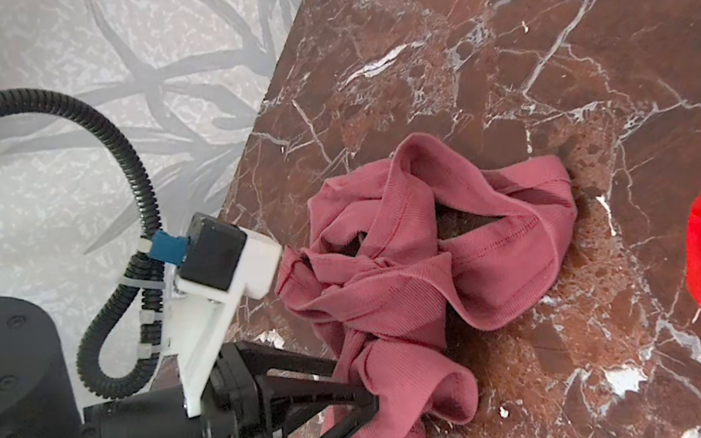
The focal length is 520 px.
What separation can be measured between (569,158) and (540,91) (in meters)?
0.060

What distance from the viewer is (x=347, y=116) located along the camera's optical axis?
0.548 meters

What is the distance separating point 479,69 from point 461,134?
0.182 ft

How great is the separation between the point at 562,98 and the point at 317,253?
22.2 centimetres

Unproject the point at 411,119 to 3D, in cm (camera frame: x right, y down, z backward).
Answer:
(5.8, -8.5, -47.0)

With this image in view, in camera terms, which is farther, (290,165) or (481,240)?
(290,165)

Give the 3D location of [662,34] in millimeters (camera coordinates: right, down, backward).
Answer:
(200, -110, -310)

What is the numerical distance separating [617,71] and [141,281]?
31.1 centimetres

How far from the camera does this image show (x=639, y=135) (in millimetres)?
303

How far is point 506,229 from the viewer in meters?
0.342

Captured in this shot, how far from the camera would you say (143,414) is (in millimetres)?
278

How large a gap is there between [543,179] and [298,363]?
0.195 m

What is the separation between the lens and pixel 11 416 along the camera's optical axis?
204 mm

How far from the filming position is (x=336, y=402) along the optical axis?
303 mm

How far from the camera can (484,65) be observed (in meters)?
0.420

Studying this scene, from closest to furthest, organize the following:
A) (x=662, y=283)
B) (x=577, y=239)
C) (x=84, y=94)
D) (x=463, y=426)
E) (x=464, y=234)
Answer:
(x=662, y=283), (x=577, y=239), (x=463, y=426), (x=464, y=234), (x=84, y=94)

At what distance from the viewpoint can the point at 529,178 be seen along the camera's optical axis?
1.116ft

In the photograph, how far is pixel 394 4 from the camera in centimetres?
54.3

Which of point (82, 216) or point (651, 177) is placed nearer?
point (651, 177)

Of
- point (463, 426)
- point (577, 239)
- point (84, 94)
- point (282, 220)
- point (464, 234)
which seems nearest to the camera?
point (577, 239)

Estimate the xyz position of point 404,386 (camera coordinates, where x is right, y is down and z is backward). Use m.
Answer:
(0.034, 0.094, -0.314)

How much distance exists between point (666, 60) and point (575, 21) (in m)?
0.080

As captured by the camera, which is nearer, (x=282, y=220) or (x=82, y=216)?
(x=282, y=220)
